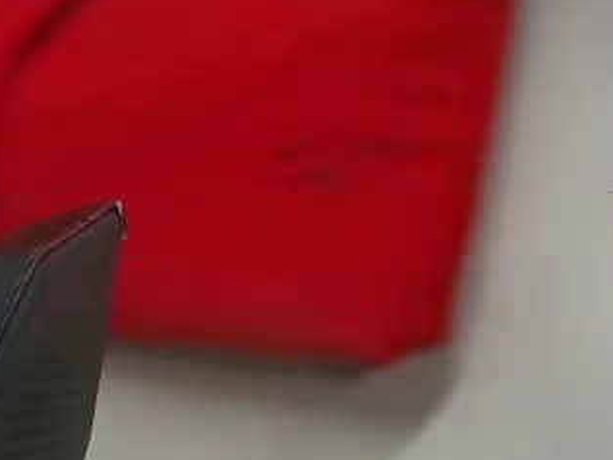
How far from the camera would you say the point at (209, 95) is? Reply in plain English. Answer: The estimated depth of the point at (209, 95) from the camera is 0.181 meters.
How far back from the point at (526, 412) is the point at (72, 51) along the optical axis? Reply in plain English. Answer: The additional distance from the camera to the point at (72, 51), beyond the point at (526, 412), is 0.079 meters.
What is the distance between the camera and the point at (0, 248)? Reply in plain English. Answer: Relative to the camera, the point at (0, 248) sits at a depth of 0.078 meters.
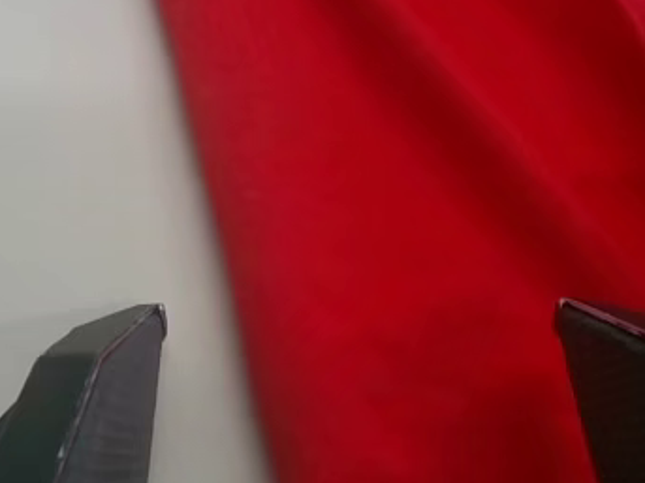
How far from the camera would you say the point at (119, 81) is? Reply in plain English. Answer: The estimated depth of the point at (119, 81) from the camera is 0.142 meters.
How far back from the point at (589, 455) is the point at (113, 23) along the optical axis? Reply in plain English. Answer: The additional distance from the camera to the point at (113, 23), beyond the point at (589, 455), is 0.057 meters.
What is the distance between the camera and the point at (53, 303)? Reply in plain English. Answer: Relative to the camera, the point at (53, 303) sits at a depth of 0.110 meters.
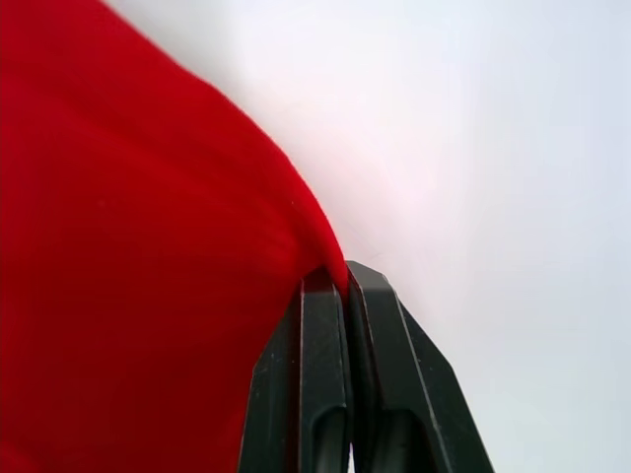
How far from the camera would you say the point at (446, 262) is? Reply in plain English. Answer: The estimated depth of the point at (446, 262) from the camera is 0.111 meters.
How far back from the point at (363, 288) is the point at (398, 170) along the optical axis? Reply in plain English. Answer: The additional distance from the camera to the point at (398, 170), beyond the point at (363, 288), is 0.038 meters.
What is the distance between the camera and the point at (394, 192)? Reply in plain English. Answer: Relative to the camera, the point at (394, 192) sits at a depth of 0.109 meters.
